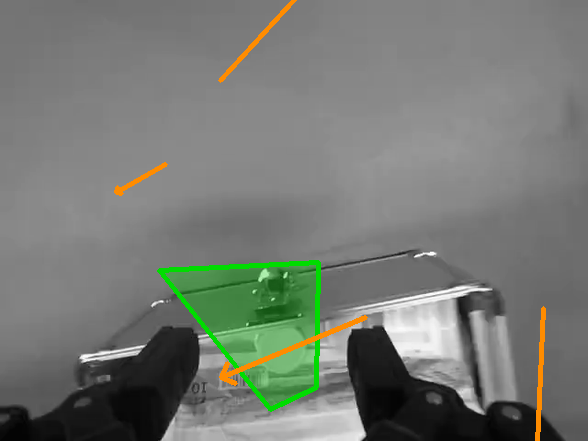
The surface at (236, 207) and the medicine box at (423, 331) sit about 18.4 cm from each other.
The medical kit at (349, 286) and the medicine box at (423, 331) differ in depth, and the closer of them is the medicine box.
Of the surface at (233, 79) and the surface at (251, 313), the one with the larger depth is the surface at (233, 79).
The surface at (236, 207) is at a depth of 31.5 cm.
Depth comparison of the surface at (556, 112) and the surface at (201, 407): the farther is the surface at (556, 112).
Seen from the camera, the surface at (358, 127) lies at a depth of 30.2 cm.
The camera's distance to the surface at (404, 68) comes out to 29.6 cm.
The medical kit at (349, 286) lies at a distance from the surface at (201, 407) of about 12.6 cm.
